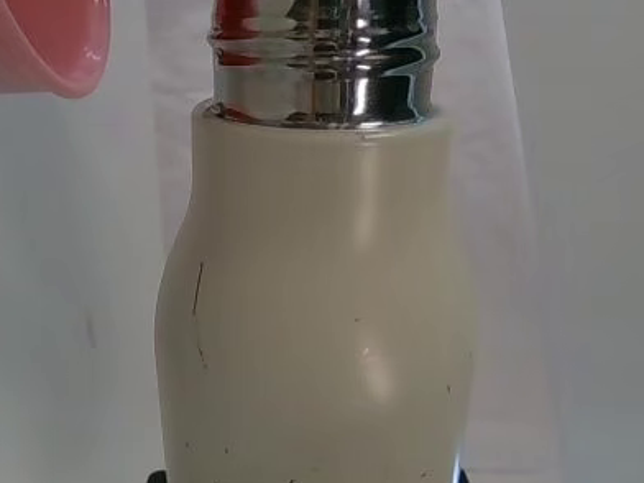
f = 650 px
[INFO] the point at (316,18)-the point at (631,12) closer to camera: the point at (316,18)
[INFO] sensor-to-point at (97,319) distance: 342 mm
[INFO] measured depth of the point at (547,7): 685 mm
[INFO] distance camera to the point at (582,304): 719 mm
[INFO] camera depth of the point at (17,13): 135 mm
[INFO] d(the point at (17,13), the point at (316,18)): 71 mm
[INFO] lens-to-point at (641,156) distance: 703 mm
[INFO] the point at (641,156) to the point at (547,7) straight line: 184 mm
